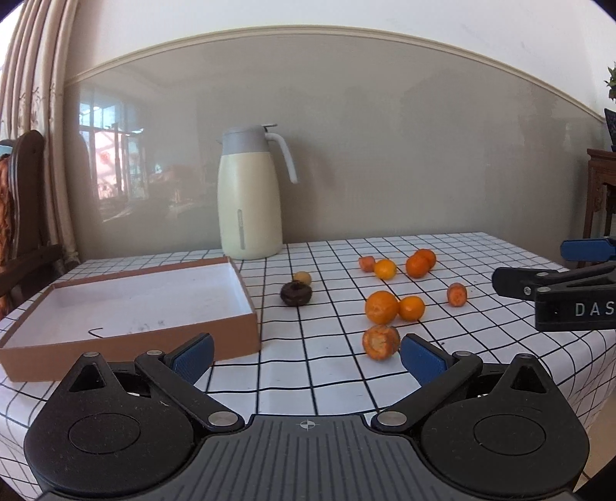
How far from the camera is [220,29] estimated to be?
0.547 metres

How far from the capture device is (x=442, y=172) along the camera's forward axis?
71.5 centimetres

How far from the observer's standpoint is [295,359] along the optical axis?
280mm

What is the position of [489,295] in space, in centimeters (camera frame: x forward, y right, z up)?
(37.8, 27.6, -4.5)

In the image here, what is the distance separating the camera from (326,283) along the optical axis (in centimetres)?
46.0

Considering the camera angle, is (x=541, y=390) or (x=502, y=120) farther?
(x=502, y=120)

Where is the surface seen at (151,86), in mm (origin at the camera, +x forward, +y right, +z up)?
(564, -409, 468)

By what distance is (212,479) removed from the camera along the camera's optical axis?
4.1 cm

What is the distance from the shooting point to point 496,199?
2.483 ft

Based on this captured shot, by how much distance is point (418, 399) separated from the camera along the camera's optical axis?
2.66 inches

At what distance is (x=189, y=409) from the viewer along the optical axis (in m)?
0.063

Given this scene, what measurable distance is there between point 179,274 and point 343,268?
28.6 centimetres

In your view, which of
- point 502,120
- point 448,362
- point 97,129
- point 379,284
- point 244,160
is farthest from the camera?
point 502,120

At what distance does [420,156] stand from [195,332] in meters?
0.698

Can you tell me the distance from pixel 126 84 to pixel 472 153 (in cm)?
100.1

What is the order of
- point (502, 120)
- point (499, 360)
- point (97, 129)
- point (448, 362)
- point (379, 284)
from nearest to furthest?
point (448, 362)
point (499, 360)
point (379, 284)
point (97, 129)
point (502, 120)

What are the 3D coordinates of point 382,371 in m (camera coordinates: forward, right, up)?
(0.254, 0.070, -0.099)

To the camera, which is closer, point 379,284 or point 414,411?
point 414,411

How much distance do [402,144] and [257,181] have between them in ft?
1.324

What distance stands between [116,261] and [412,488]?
2.538 ft

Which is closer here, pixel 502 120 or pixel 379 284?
pixel 379 284

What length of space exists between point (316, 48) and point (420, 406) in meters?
0.785

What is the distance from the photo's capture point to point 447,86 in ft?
2.095
